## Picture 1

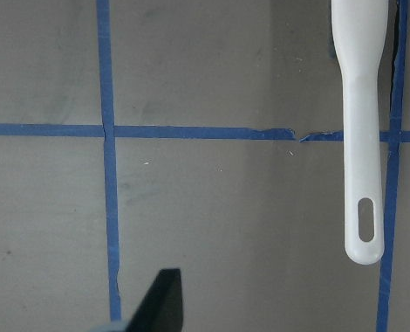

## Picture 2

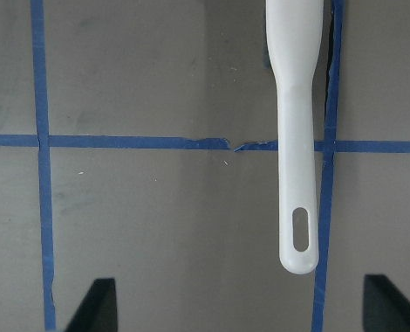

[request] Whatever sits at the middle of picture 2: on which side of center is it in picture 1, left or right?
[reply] right
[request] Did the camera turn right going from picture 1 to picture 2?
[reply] yes
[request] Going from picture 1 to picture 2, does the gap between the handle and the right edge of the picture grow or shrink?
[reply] grow
